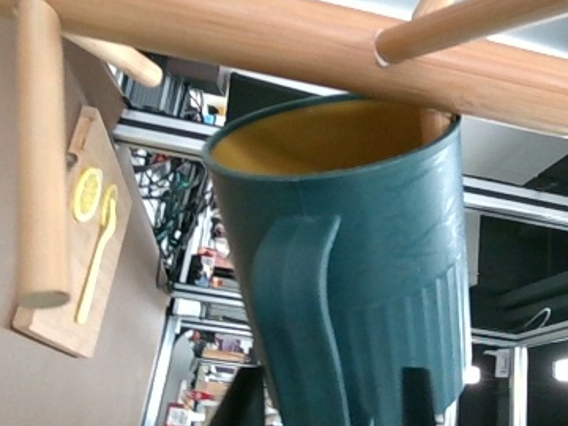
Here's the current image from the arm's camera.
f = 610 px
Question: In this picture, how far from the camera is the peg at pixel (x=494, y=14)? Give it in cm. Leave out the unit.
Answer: 12.5

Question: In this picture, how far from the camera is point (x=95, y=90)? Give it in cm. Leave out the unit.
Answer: 71.9

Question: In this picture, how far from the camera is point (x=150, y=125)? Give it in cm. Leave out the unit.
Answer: 82.6

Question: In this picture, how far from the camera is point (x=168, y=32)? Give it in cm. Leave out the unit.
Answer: 16.5

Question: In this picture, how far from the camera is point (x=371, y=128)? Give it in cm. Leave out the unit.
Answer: 19.8

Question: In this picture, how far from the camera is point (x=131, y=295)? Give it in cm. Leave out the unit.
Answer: 129.9

